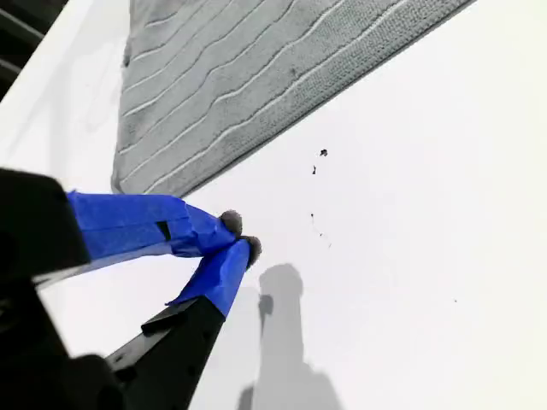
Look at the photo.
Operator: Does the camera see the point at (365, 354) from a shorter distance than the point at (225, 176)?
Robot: yes
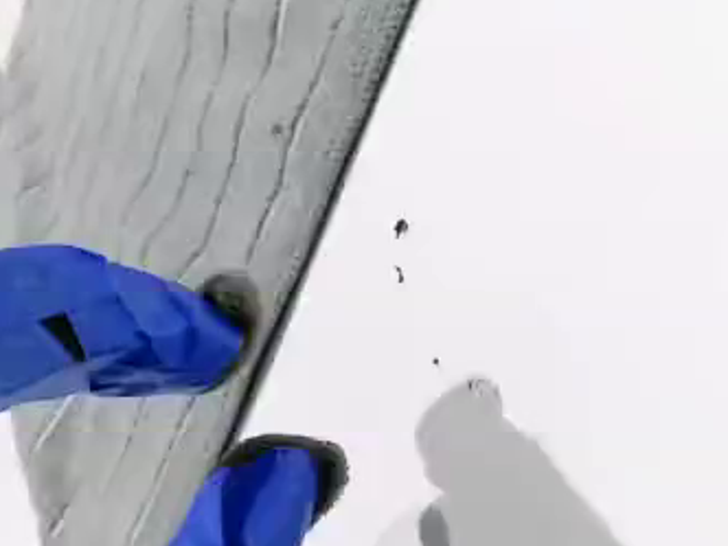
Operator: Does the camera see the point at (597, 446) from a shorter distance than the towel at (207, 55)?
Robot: yes
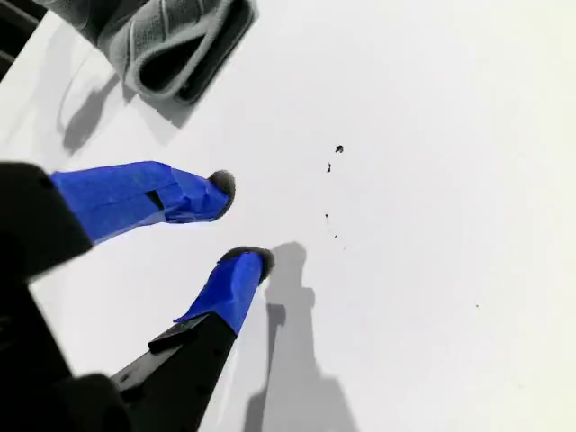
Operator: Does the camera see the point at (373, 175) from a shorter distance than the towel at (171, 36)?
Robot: yes
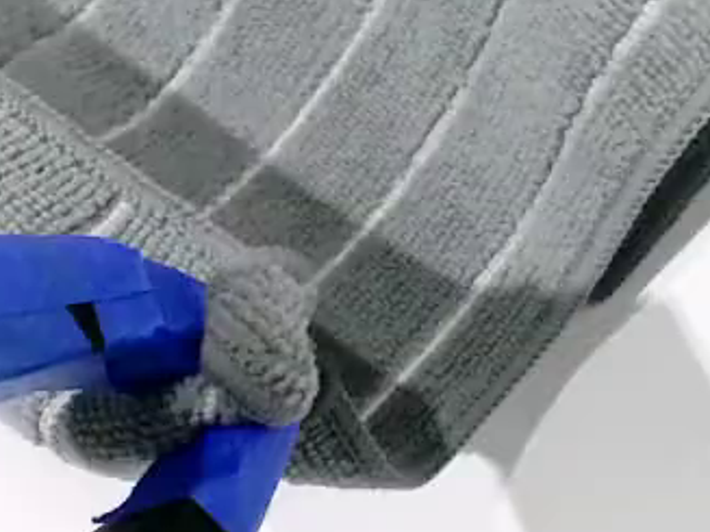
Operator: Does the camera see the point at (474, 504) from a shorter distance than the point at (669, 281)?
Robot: no
